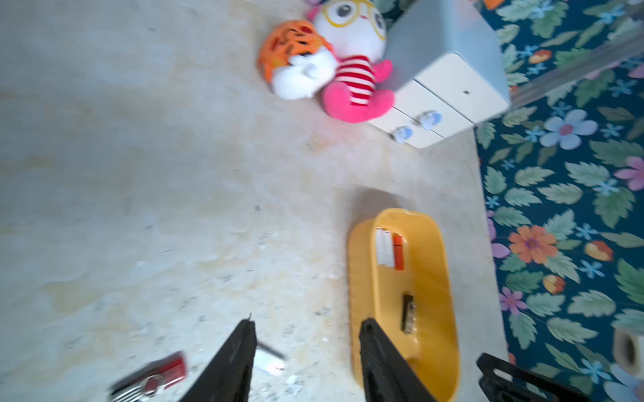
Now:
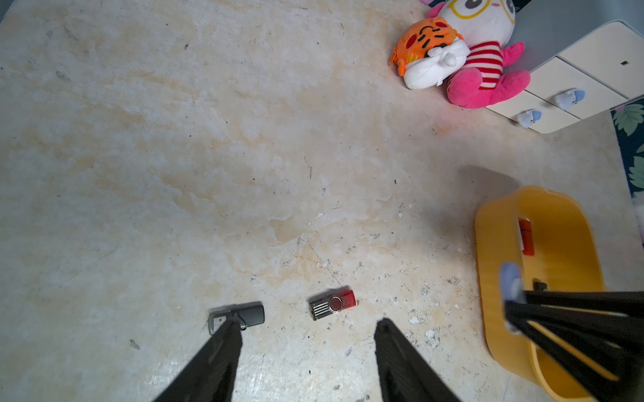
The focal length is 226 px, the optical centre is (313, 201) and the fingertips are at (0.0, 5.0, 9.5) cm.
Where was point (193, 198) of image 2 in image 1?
out of view
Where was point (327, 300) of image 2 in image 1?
[139, 382]
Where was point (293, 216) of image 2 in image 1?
[91, 272]
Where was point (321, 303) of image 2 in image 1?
[127, 390]
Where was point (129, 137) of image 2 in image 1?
out of view
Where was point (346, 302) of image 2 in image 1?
[172, 377]
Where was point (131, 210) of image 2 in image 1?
out of view
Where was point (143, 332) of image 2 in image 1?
out of view
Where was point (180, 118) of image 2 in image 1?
out of view
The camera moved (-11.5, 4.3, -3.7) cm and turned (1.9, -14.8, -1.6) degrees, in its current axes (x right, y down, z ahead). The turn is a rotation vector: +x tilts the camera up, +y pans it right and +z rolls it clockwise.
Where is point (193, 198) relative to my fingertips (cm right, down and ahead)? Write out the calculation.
Match in image 1: out of view, so can't triangulate
Estimated depth ≈ 24.6 cm
Right of the camera = (x - centre x) · depth / focal length = (193 - 313) · 24.6 / 226 = -13.1 cm
Down from the camera = (y - centre y) · depth / focal length = (198 - 201) · 24.6 / 226 = -0.3 cm
From the fingertips = (right, down, depth) - fingertips = (-13.1, -0.3, 24.6) - (0.0, 5.0, 9.5) = (-13.1, -5.3, 15.1) cm
Between the fingers? no
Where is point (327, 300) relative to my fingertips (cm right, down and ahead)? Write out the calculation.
Match in image 1: (139, 382)
Lens distortion: small
Corrected for the turn = (139, 382) rotated by (-1.9, 14.8, 1.6) degrees = (211, 363)
Disparity in x = 211 - 327 = -116 px
Pixels from centre = 211 - 313 = -102 px
Depth = (focal length · move right - pixels from centre · move ahead) / disparity = (226 · (-11.5) - (-102) · (-3.7)) / (-116) = (-2599 - 377.4) / (-116) = -2976.4 / (-116) = 25.7 cm
Right of the camera ≈ 1.6 cm
Down from the camera ≈ 10.6 cm
From the fingertips = (right, down, depth) - fingertips = (1.6, 10.6, 25.7) - (0.0, 5.0, 9.5) = (1.6, 5.6, 16.2) cm
Between the fingers? no
